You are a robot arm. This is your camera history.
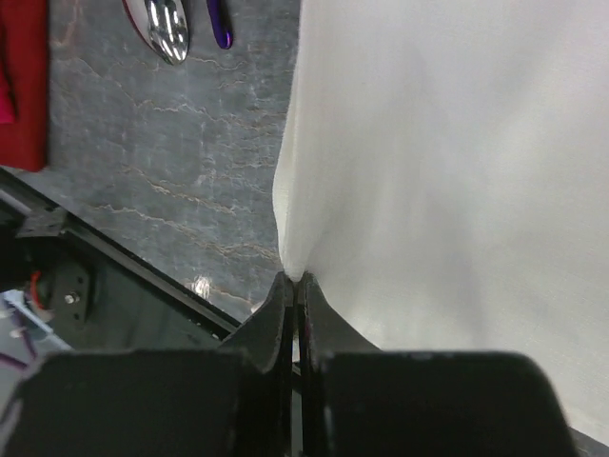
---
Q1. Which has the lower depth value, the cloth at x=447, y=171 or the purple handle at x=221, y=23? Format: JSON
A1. {"estimate": "cloth"}

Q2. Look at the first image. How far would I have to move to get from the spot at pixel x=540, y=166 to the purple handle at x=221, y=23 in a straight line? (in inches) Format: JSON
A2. {"estimate_in": 7.5}

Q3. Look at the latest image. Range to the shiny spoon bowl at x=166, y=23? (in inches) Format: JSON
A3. {"estimate_in": 9.2}

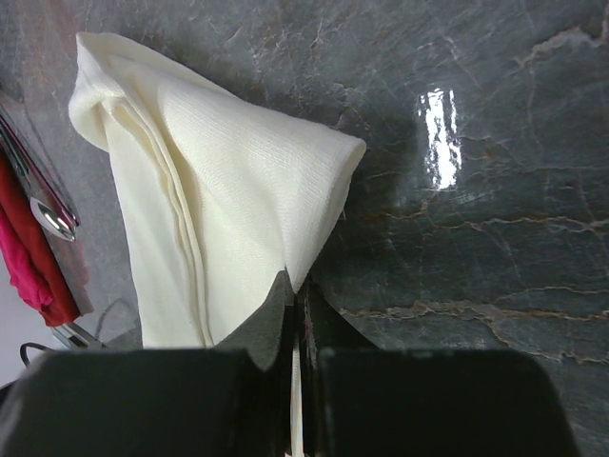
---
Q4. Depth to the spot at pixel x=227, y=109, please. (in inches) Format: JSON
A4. {"estimate_in": 5.6}

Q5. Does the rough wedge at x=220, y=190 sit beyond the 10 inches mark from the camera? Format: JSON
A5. {"estimate": false}

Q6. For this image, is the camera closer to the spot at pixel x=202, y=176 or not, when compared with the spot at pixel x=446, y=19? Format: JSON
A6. {"estimate": false}

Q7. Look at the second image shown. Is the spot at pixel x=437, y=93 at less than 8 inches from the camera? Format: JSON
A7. {"estimate": true}

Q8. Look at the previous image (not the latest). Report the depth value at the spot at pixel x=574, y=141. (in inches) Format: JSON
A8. {"estimate_in": 6.2}

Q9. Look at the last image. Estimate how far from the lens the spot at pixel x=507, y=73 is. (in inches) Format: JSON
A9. {"estimate_in": 3.4}

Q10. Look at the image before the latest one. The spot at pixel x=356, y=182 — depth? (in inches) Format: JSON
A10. {"estimate_in": 8.1}

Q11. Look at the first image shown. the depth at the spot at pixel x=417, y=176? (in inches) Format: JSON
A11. {"estimate_in": 7.6}

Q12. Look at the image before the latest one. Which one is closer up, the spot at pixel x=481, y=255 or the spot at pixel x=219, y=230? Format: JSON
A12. {"estimate": "spot at pixel x=481, y=255"}

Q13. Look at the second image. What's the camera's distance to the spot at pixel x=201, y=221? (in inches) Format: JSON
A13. {"estimate_in": 7.6}

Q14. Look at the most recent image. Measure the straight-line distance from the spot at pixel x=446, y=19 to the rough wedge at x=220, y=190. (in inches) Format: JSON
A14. {"estimate_in": 4.1}

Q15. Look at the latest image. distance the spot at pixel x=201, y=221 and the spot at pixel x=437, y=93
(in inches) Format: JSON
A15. {"estimate_in": 5.3}

